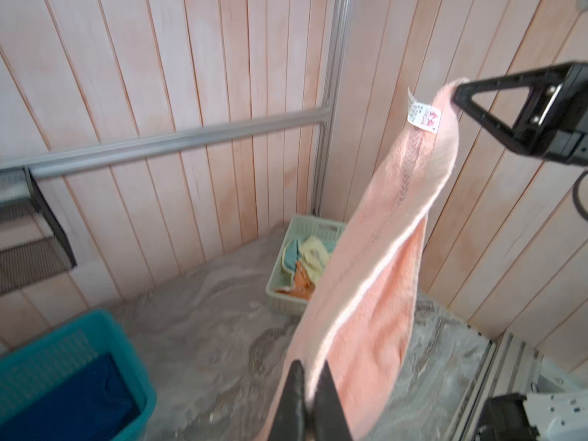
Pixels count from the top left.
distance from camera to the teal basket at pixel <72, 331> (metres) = 0.522
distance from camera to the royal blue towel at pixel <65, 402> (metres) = 0.502
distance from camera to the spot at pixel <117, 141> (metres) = 0.541
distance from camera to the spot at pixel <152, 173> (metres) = 0.612
